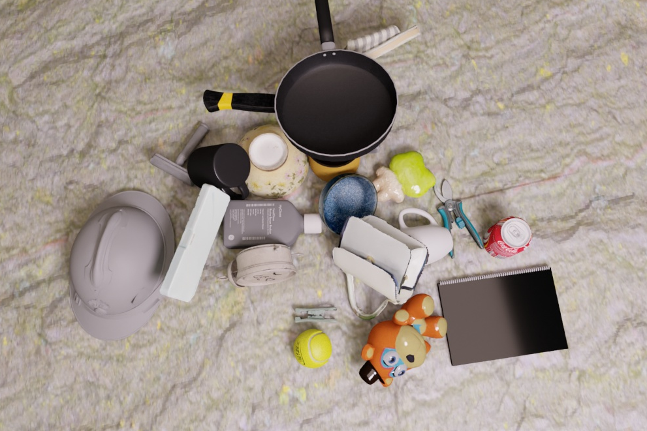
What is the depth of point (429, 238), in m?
1.032
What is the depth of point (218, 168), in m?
1.037
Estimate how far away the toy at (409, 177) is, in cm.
110.5
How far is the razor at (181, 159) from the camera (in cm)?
111.8
